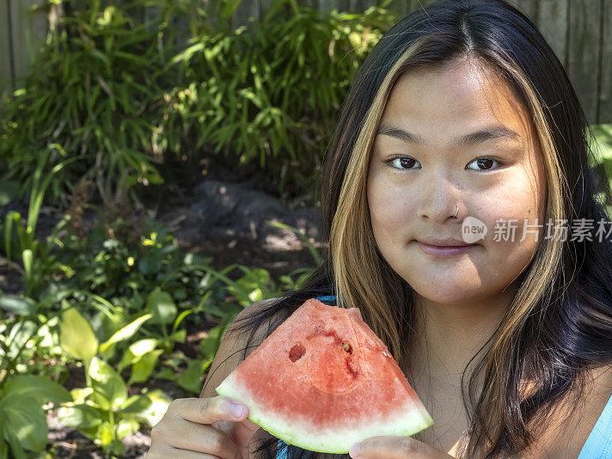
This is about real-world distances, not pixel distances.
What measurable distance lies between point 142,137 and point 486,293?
11.9 feet

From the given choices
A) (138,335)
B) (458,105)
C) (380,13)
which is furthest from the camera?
(380,13)

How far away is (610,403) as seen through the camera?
5.35 ft

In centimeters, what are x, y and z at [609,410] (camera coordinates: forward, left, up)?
(162, -66, -39)

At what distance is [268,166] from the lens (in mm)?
5231

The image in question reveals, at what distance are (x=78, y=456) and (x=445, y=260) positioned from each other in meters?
1.90

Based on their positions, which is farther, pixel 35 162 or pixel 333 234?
pixel 35 162

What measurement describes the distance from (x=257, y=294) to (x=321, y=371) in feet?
5.88

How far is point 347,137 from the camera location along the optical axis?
1966 millimetres

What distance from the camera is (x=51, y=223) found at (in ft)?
16.1

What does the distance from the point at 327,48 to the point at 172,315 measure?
2.23 meters

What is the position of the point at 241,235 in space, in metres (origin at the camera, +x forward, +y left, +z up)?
(4.85, 0.41, -0.04)

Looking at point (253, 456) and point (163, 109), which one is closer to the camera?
point (253, 456)

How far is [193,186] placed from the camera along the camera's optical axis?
17.3 ft

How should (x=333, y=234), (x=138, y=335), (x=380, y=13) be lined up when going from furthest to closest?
(x=380, y=13) > (x=138, y=335) > (x=333, y=234)

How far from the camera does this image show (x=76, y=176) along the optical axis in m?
5.22

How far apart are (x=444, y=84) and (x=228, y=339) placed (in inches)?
39.7

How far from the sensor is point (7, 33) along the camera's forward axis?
5.49 metres

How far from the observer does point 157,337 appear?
353 centimetres

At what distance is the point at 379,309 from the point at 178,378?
148 centimetres

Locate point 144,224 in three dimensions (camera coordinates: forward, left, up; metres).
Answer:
(4.08, 0.87, 0.03)

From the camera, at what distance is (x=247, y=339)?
2163mm

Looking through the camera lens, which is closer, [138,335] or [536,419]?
[536,419]
